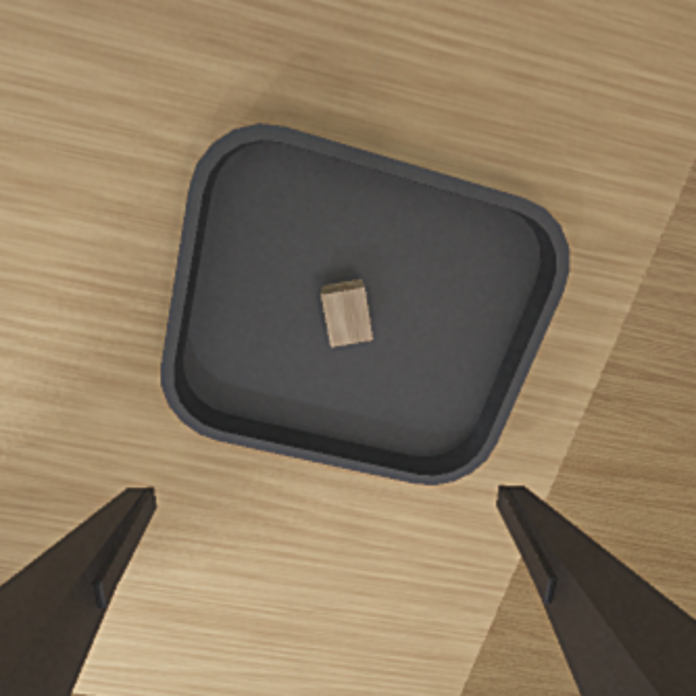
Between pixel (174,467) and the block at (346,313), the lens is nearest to the block at (346,313).
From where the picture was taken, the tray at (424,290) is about 29.4 cm away.
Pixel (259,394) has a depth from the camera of 31.3 cm.
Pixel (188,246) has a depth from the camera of 25.9 cm.
